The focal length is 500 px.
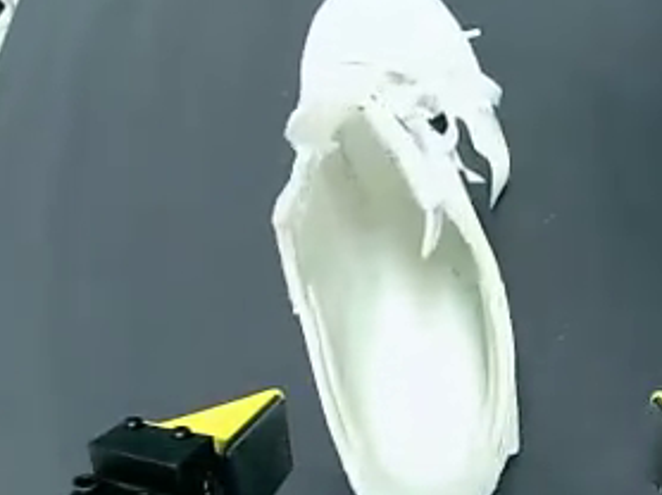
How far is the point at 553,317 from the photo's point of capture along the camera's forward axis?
245 millimetres

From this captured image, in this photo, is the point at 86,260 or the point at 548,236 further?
the point at 86,260

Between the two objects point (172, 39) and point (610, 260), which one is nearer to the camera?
point (610, 260)

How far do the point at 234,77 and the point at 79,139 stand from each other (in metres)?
0.139

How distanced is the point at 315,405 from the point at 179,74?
242 millimetres

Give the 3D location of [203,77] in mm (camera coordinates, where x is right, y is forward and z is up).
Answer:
(-95, 333, 116)

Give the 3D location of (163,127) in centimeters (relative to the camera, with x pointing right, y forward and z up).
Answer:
(-12.1, 33.2, 8.0)

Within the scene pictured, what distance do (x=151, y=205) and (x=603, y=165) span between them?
286 millimetres

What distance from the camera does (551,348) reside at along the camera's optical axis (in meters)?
0.242

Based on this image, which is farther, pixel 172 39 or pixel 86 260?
pixel 172 39

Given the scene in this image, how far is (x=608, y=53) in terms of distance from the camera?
267 mm

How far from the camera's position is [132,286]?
1.025 ft

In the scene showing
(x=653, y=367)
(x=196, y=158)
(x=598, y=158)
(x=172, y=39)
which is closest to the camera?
(x=653, y=367)

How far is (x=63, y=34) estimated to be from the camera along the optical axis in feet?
1.284

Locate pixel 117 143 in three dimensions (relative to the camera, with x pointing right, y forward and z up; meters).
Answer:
(-0.161, 0.340, 0.071)

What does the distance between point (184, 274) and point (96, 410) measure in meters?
0.117

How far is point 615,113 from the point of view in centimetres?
25.8

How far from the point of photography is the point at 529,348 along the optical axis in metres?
0.246

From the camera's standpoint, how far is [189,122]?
327mm

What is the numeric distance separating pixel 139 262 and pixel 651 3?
1.284 ft

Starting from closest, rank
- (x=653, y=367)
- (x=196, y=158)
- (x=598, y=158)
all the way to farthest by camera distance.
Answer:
1. (x=653, y=367)
2. (x=598, y=158)
3. (x=196, y=158)

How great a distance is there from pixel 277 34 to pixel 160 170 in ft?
0.397

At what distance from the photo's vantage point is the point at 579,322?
24.1cm
